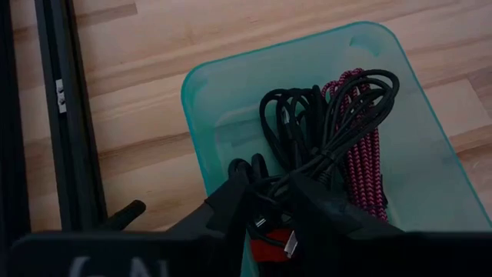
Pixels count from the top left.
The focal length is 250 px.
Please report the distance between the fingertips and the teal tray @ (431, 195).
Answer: 15.3 centimeters.
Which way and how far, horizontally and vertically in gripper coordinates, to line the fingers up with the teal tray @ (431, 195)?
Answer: Right 12.9 centimeters, down 4.7 centimeters.
